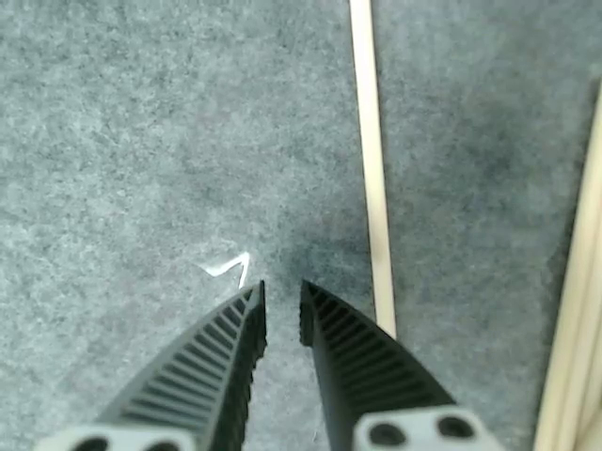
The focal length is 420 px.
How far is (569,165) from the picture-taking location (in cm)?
12.8

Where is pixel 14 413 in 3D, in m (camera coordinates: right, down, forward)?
(-0.101, 0.067, 0.150)

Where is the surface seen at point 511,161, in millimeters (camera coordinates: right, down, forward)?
(64, -20, 128)

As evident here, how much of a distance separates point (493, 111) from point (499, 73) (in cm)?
1.1

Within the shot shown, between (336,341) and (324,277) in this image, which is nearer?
(336,341)

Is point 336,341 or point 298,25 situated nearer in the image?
point 336,341

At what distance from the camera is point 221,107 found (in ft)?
0.424

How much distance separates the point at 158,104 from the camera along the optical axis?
0.426 feet

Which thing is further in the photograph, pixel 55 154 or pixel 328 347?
pixel 55 154

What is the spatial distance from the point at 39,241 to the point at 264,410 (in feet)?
0.306

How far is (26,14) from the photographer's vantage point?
0.127 meters

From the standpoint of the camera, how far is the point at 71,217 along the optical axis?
13.7 cm

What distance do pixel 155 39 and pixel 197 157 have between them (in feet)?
0.118

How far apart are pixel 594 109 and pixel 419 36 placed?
0.056 m

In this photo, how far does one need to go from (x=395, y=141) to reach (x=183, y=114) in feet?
0.213

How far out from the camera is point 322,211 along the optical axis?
133mm

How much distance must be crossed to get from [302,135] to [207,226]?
42 millimetres

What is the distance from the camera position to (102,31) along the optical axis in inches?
4.99

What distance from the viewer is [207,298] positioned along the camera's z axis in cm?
14.0

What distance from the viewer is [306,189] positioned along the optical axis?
0.132 m

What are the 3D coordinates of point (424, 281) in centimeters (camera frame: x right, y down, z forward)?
(4.0, 1.8, 13.6)
